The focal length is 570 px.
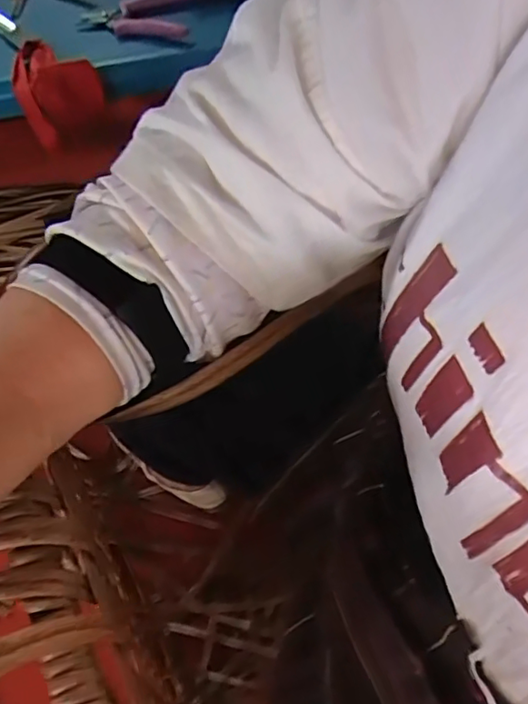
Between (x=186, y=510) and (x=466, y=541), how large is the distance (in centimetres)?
69.9

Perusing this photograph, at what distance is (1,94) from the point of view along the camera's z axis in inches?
24.88

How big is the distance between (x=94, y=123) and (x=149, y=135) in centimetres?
47.9

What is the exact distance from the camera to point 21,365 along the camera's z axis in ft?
0.774

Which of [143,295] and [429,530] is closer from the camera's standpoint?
[429,530]

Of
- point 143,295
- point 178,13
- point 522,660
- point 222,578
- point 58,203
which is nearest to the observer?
point 522,660

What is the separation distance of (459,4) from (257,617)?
0.758 m

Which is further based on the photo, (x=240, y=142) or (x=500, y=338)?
(x=240, y=142)

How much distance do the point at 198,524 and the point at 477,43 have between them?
0.763 metres

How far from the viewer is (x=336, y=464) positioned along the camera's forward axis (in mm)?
442

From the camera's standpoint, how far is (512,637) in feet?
0.662

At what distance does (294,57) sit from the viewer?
236 mm

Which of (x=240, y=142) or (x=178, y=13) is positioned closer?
(x=240, y=142)

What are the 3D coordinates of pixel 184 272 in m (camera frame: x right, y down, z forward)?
(-0.037, -0.036, 0.265)

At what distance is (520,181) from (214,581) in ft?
2.407

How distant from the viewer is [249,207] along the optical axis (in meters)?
0.270

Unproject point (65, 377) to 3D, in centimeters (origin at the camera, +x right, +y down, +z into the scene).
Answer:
(-8.5, 1.1, 24.3)

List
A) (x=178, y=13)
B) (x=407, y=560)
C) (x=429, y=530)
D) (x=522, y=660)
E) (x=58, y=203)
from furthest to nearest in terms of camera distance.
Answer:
(x=58, y=203) > (x=178, y=13) > (x=407, y=560) > (x=429, y=530) > (x=522, y=660)

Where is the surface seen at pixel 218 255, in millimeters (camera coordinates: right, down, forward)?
(-22, -45, 272)

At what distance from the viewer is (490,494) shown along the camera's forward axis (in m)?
0.206

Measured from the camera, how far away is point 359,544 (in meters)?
0.353

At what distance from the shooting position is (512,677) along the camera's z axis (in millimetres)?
202

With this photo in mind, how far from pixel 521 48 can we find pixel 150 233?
0.522 feet
